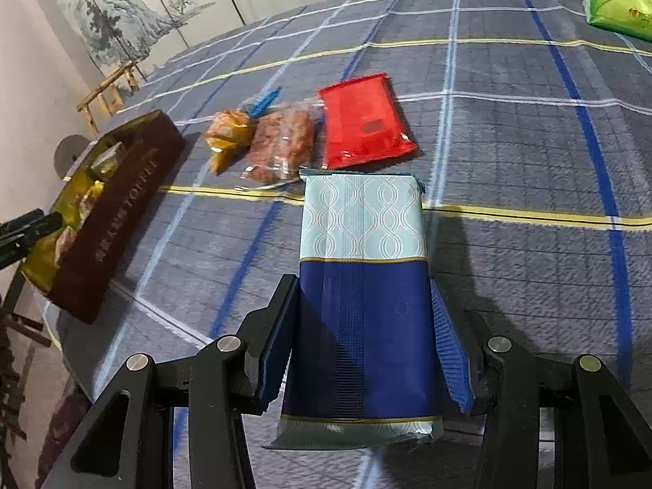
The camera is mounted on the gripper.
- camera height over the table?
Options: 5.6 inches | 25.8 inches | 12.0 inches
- 5.6 inches
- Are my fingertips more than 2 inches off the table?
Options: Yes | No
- No
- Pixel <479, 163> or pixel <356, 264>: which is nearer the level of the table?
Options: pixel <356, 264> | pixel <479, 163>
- pixel <479, 163>
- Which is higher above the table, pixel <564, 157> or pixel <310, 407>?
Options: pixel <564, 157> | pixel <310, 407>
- pixel <310, 407>
